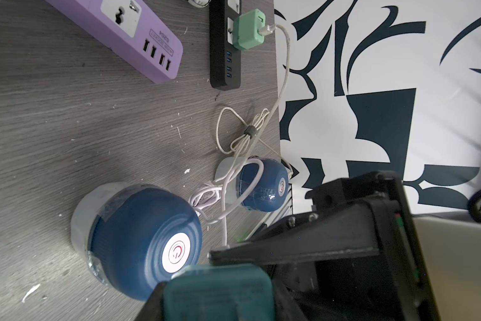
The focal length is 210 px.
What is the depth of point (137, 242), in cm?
15.0
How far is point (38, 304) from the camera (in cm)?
19.5
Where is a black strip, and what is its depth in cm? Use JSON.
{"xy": [224, 54], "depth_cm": 33.4}
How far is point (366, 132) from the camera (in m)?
0.555
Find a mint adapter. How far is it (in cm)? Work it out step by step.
Location: (248, 29)
Endpoints: (234, 29), (259, 29)
Size in pixels = 259 − 234 = 25 px
Actual size ≈ 4.3 cm
Distance = focal length × actual size ÷ size in pixels = 210 × 4.3 ÷ 25 = 36.1 cm
